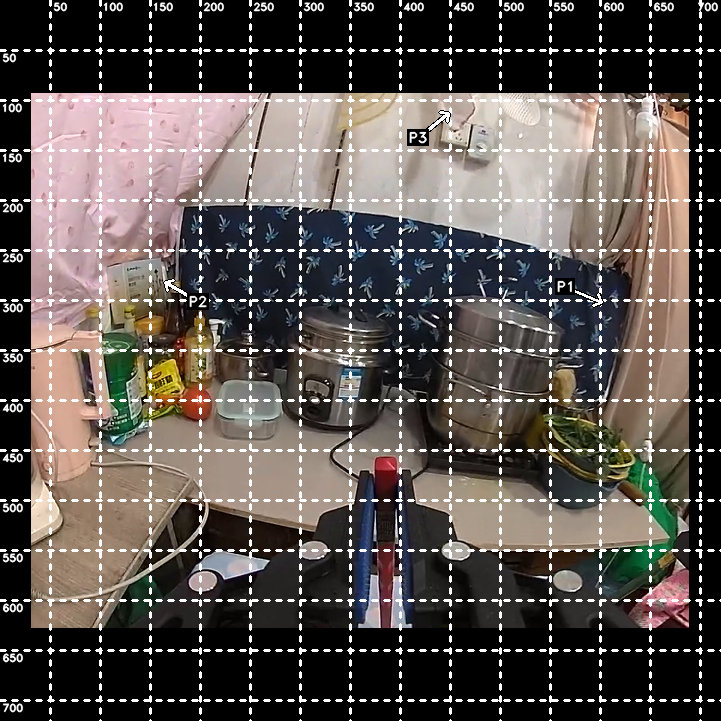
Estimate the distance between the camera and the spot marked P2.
Approximately 1014 millimetres.
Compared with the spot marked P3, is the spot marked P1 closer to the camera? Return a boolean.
False
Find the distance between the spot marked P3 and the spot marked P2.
It comes to 958 millimetres.
